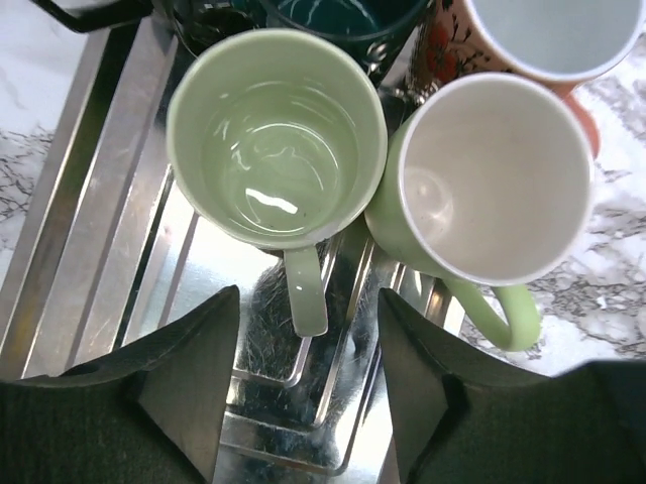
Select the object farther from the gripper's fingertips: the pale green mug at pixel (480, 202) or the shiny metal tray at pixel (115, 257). The shiny metal tray.
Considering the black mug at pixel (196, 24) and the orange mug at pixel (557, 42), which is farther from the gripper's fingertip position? The orange mug.
